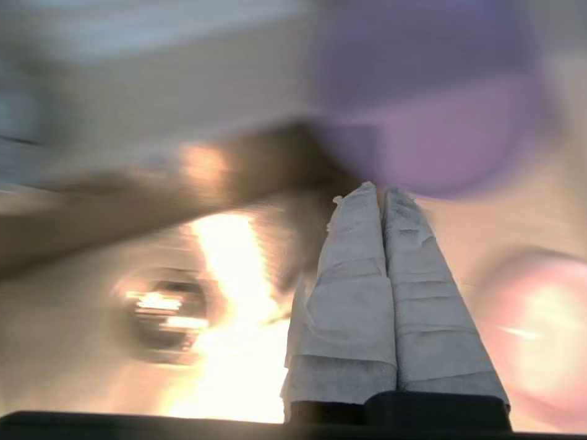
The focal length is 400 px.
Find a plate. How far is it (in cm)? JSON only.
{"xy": [430, 117], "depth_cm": 35.4}
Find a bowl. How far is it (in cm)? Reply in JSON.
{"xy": [560, 340], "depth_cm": 33.7}
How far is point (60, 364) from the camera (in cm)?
48.8
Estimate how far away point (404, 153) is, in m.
0.340
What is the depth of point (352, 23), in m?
0.348
